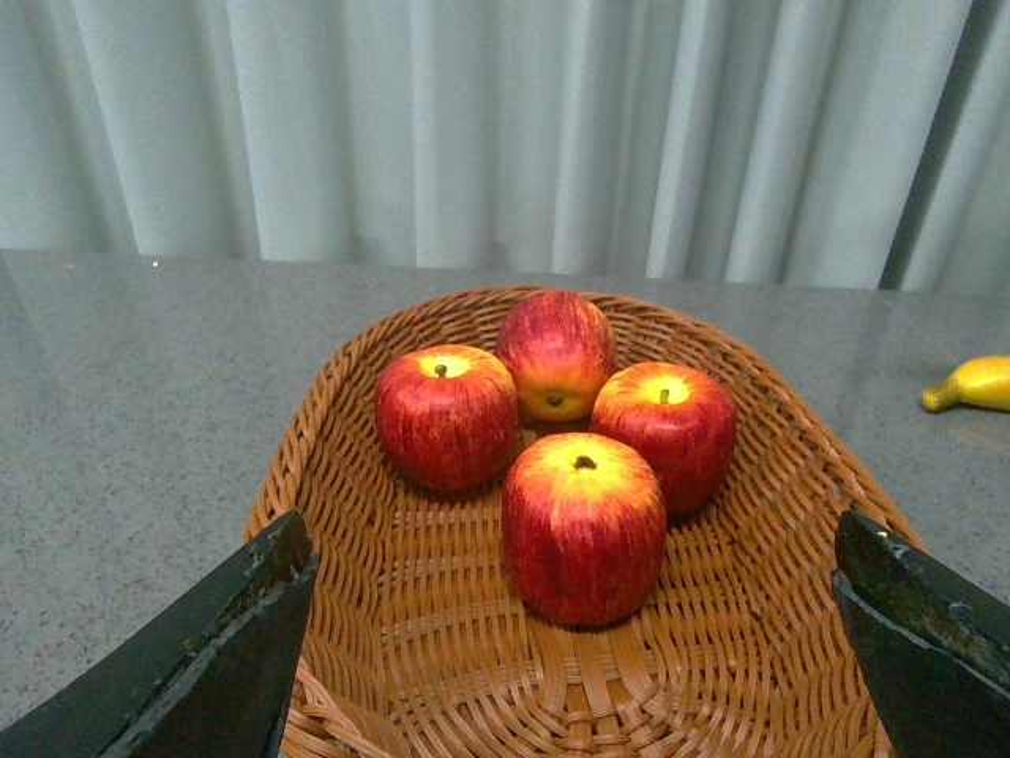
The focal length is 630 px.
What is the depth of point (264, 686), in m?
0.082
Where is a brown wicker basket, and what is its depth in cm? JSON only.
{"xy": [426, 659], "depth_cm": 23.8}
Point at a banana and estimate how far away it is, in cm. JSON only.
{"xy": [980, 382], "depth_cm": 42.6}
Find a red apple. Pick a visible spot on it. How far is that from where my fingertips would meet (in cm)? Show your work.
Where the fingertips would meet: at (560, 521), depth ≈ 10.2 cm
Red apple: at (671, 411), depth ≈ 28.2 cm
Ahead = object depth − fingertip depth = 28.2 − 10.2 = 18.0 cm
Right of the fingertips ≈ 6.6 cm
Down from the fingertips ≈ -1.1 cm
Distance = √(ahead² + right² + down²) = √(18.0² + 6.6² + (-1.1)²) = 19.2 cm
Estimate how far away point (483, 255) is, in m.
0.669
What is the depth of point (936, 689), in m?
0.078
